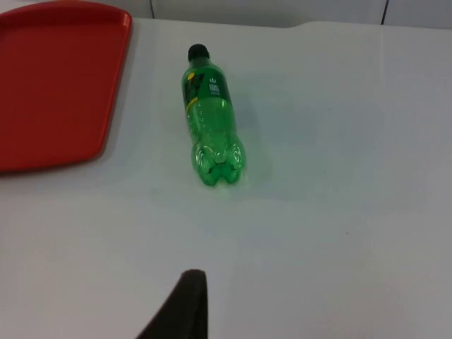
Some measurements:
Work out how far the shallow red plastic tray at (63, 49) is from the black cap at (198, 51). The actual distance between the shallow red plastic tray at (63, 49) and the black cap at (198, 51) is close to 24.0 centimeters.
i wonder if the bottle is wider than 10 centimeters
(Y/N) N
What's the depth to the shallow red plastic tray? The shallow red plastic tray sits 69.6 centimeters from the camera.
